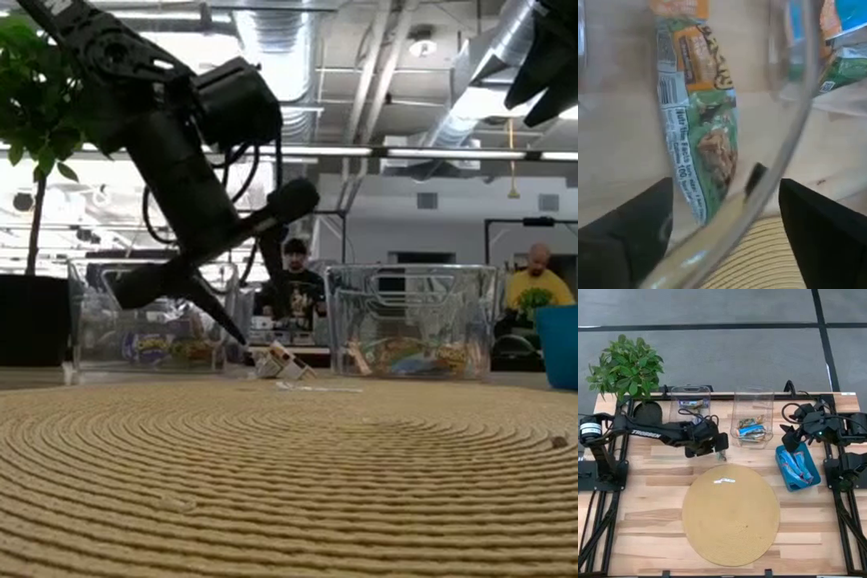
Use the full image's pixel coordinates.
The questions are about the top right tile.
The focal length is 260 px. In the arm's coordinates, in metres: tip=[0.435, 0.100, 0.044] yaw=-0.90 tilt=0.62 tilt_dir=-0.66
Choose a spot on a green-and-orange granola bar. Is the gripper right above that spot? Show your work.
Green-and-orange granola bar: at (700, 136)
Spot straight below the gripper: (698, 177)
Error right in the picture ≈ 0.002 m
Error up in the picture ≈ 0.020 m
Picture right, in the arm's axes = (cos(yaw), sin(yaw)) = (cos(-0.90), sin(-0.90)) = (0.622, -0.783)
Picture up, in the arm's axes = (-sin(yaw), cos(yaw)) = (0.783, 0.622)
Move = error right · picture right + error up · picture up = 0.002 · (0.622, -0.783) + 0.020 · (0.783, 0.622) = (0.017, 0.011) m
Goal = tip + move = (0.435, 0.100) + (0.017, 0.011) = (0.452, 0.111) m
Length of the move = √(0.017² + 0.011²) = 0.02025 m
Lined up (within 0.02 m)? 0.02025 ≥ 0.02, so no
